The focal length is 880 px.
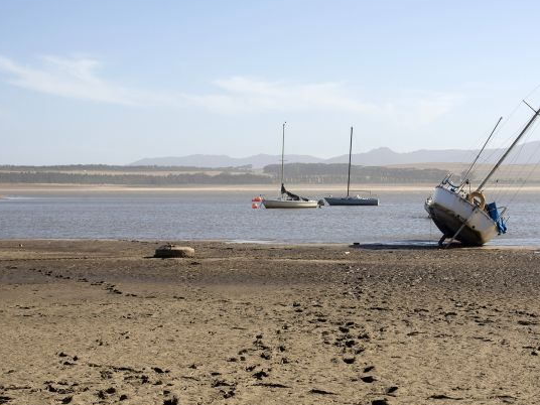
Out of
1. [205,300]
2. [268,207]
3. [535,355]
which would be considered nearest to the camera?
[535,355]

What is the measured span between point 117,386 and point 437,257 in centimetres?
2019

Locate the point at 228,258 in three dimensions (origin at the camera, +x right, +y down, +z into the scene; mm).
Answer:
(-1296, 1747, 27698)

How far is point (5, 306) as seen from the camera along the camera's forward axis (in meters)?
16.6

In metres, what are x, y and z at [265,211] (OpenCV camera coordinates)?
(-0.38, 0.75, 76.96)

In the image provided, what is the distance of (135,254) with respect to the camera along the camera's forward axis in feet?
97.1

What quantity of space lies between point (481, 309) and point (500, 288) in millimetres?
3677

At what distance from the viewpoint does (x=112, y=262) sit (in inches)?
1033

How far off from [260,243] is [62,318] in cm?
2160

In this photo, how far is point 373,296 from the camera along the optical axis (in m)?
17.8

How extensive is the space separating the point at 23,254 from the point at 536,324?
19.9m

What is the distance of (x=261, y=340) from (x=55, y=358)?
2891 mm

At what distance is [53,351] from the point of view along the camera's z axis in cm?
1185

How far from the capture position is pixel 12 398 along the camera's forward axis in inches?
361

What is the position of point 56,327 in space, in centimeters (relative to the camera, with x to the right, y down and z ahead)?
(-328, 194, 1390)

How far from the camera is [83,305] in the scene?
54.8 ft

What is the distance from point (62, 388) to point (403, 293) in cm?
1004

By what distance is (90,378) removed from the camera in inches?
401

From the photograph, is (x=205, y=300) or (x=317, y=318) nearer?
(x=317, y=318)

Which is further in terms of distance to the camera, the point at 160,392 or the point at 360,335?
the point at 360,335

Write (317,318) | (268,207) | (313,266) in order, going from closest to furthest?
(317,318) → (313,266) → (268,207)

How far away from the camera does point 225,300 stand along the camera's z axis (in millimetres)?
17333

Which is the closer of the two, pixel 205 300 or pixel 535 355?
pixel 535 355
